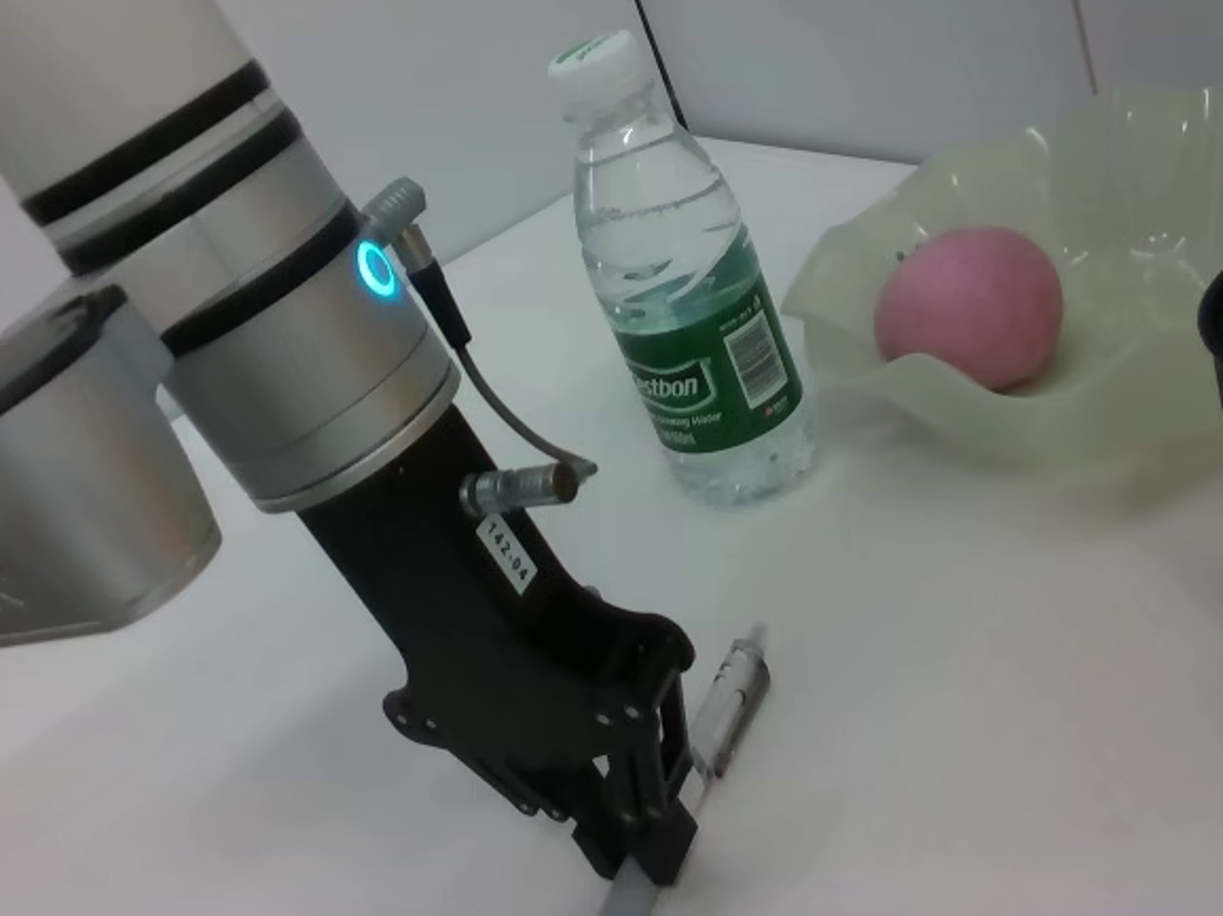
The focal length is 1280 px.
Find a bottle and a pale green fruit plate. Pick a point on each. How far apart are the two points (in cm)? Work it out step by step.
Bottle: pixel (671, 265), depth ~ 44.5 cm
Pale green fruit plate: pixel (1114, 187), depth ~ 52.7 cm
Difference in the image plane ~ 19.1 cm
Depth difference = 52.7 - 44.5 = 8.2 cm
Straight-line distance = sqrt(difference in the image plane**2 + depth difference**2) = sqrt(19.1**2 + 8.2**2) = 20.8 cm
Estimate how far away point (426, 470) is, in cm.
29.2
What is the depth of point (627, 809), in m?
0.331
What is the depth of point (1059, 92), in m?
0.590
